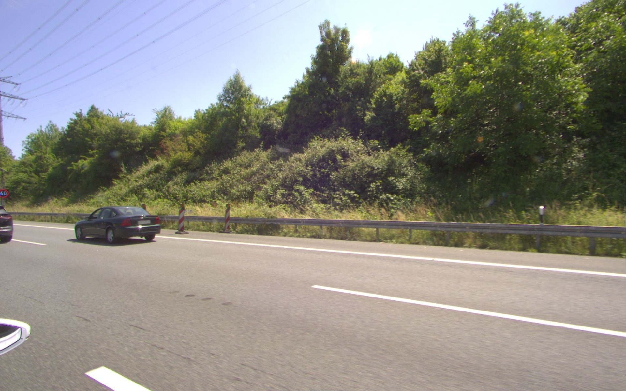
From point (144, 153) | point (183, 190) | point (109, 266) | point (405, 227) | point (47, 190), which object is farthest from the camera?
point (47, 190)

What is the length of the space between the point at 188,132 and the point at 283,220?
71.6 ft

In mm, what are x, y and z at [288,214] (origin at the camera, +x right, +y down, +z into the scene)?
(-1314, 640, 16723)

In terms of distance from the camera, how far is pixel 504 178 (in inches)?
611

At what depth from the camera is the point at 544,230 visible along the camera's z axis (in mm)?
10003

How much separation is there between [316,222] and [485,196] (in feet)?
26.3

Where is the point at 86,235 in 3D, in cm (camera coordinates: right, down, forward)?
(-943, 135, 1328)

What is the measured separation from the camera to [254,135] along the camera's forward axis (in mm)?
28415

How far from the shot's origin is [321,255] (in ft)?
30.6

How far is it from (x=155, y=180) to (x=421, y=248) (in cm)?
2622

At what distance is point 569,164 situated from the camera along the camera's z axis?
13906mm

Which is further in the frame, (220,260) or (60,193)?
(60,193)

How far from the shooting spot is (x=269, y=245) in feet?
37.2

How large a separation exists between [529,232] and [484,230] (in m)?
1.29

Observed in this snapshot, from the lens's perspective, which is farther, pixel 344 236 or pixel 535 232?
pixel 344 236

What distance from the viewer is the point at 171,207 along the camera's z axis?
76.9 ft

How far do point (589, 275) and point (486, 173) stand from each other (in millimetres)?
10574

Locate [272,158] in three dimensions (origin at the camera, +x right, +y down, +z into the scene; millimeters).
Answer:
(-3144, -3137, 24268)

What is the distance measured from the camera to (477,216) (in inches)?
532

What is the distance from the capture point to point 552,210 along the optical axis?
12183 mm

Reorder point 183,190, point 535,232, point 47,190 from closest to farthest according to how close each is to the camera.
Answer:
point 535,232, point 183,190, point 47,190

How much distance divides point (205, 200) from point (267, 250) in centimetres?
1538

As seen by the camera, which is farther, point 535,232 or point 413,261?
point 535,232
